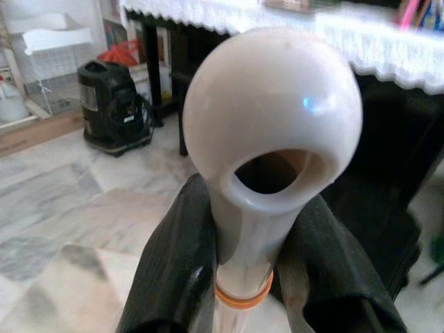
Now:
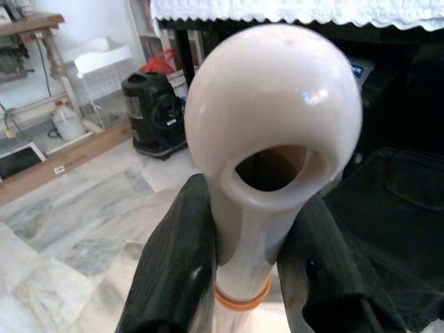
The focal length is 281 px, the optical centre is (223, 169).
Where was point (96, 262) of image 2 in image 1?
[27, 265]
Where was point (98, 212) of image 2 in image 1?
[34, 208]
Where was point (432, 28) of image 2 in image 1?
[384, 73]
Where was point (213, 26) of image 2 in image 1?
[183, 29]
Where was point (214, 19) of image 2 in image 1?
[186, 23]
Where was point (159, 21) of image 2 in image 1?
[127, 11]
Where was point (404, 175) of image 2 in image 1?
[347, 200]
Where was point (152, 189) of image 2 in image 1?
[100, 187]
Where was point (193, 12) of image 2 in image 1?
[164, 10]
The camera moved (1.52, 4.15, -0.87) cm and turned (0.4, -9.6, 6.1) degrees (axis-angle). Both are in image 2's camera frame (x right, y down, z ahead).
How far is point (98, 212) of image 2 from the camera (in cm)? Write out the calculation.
Match in image 1: (34, 208)
Lens distortion: small
Corrected for the turn = (34, 208) rotated by (-0.4, 9.6, -6.1) degrees = (100, 222)
Parallax in y = 222 − 212 = 10 px
Pixels from centre = 222 − 169 = 53 px
Depth = (focal length × move down − pixels from centre × move ahead) / parallax = (281 × 4.15 − 53 × (-0.87)) / 10 = (1166.15 − (-46.11)) / 10 = 1212.26 / 10 = 121.2 cm
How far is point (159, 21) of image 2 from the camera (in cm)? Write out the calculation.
Match in image 1: (127, 11)
Lens distortion: small
Corrected for the turn = (127, 11) rotated by (-0.4, 9.6, -6.1) degrees = (162, 29)
Parallax in y = 29 − 21 = 8 px, too small to triangulate
Estimated depth ≈ 134.9 cm
